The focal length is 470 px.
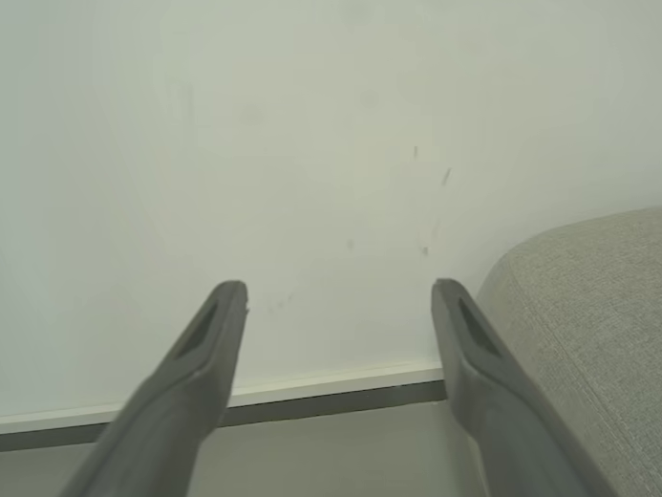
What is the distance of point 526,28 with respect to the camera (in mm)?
460

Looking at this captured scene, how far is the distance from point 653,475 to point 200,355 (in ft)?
0.768

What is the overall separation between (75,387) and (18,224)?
9.99 inches

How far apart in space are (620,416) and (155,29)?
0.511 m

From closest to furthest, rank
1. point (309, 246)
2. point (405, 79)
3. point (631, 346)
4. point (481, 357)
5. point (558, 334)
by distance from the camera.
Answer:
1. point (481, 357)
2. point (631, 346)
3. point (558, 334)
4. point (405, 79)
5. point (309, 246)

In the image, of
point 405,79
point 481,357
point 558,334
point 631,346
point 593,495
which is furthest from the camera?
point 405,79

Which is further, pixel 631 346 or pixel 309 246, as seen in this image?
pixel 309 246

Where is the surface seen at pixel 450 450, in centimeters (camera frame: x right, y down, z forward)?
(16.0, 27.1, 59.1)

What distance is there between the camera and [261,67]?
1.597ft

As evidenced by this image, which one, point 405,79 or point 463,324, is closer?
point 463,324

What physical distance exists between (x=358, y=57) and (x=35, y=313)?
521 millimetres

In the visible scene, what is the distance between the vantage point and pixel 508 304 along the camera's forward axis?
370 millimetres

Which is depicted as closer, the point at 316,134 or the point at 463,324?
the point at 463,324

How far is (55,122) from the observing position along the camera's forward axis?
51.6 centimetres

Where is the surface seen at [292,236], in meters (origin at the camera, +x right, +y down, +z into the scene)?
(-0.045, -0.014, 0.562)

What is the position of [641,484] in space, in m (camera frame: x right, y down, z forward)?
(0.153, 0.116, 0.207)

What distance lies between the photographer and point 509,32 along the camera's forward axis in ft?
1.520

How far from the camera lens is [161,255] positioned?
57.9 centimetres

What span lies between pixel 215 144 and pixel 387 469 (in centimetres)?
45.4

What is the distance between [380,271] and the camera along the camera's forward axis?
57.7 centimetres

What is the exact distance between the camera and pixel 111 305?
61.0cm

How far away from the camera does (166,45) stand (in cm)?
48.2

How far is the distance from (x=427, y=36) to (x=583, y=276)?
283mm
